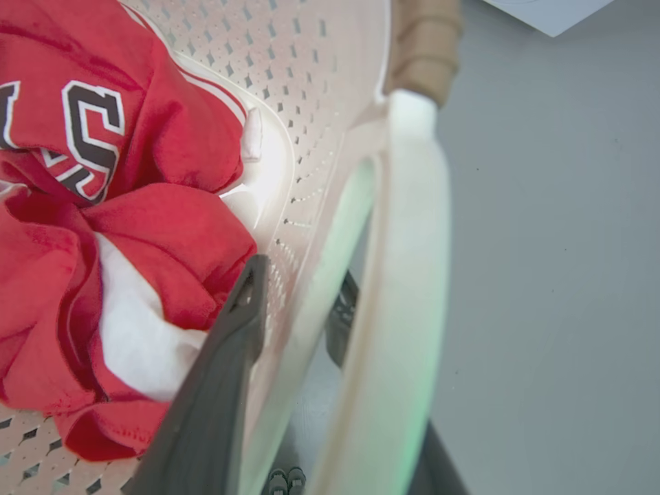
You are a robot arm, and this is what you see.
sensor-to-point at (36, 348) distance: 0.12 metres.
true distance the point at (511, 36) to the point at (23, 307): 0.60 metres.
Euclidean distance the point at (96, 117) to the point at (163, 197): 0.05 metres.
line length the point at (21, 377) to the point at (134, 120): 0.13 metres.
lens-to-point at (21, 377) distance: 0.13 metres.
